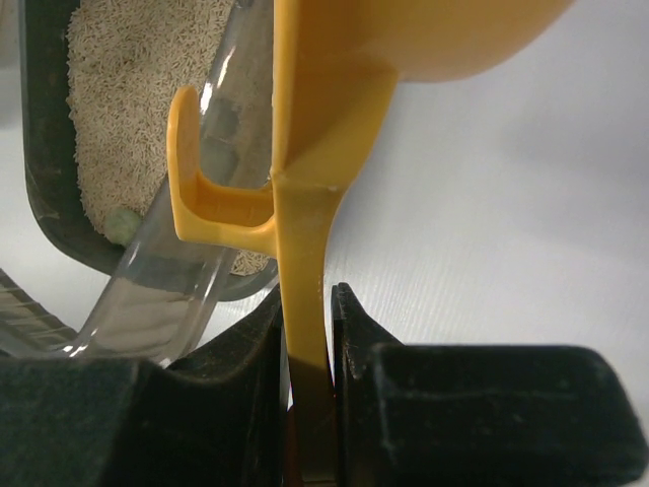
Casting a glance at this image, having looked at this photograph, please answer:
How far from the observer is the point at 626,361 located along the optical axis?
260 millimetres

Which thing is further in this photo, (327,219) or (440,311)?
(440,311)

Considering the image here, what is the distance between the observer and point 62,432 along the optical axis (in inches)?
1.26

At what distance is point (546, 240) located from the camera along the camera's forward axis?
26.5 cm

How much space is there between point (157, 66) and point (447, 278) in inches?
11.36

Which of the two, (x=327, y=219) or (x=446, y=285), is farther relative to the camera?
(x=446, y=285)

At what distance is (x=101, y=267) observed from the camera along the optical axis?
32.7cm

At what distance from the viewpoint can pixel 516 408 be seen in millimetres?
33

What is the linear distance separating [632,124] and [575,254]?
85mm

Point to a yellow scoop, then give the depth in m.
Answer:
(314, 152), 0.081 m

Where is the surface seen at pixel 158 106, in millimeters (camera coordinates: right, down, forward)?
(-144, -112, 329)

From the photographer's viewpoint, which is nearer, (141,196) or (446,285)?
(446,285)

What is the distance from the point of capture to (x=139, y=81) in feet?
1.11

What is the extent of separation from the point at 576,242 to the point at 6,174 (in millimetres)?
558

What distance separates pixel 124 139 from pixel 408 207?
25.1cm

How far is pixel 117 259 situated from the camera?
0.33 m

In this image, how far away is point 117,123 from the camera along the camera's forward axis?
34.2 cm

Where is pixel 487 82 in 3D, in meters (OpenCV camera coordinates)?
(0.102, -0.104, 0.261)
